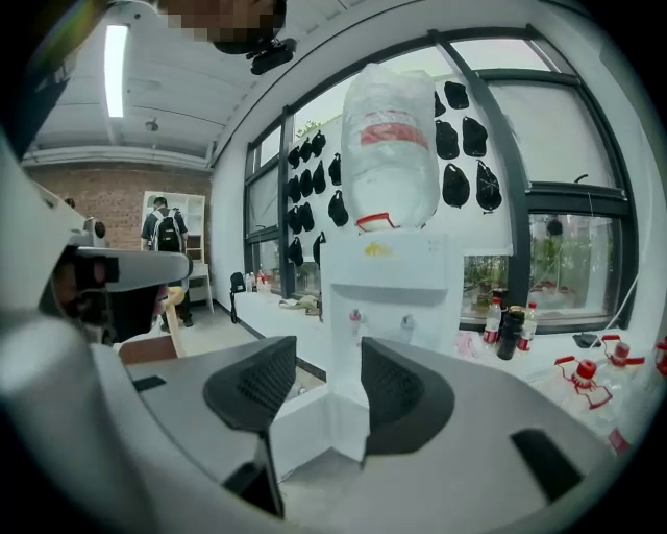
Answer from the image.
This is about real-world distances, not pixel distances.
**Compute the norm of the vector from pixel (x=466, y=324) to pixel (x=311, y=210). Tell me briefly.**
Just about 1.35 m.

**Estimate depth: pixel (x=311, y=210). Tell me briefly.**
Roughly 1.31 m.

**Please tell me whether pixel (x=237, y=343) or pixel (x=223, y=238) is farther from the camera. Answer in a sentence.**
Pixel (x=223, y=238) is further.

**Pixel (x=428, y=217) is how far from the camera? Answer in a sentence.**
I'd estimate 0.35 m.

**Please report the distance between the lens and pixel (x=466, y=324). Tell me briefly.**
About 0.65 m.

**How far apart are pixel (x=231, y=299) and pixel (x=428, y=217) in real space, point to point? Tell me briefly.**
About 2.08 m.

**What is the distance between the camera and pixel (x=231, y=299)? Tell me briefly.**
Close to 1.70 m.

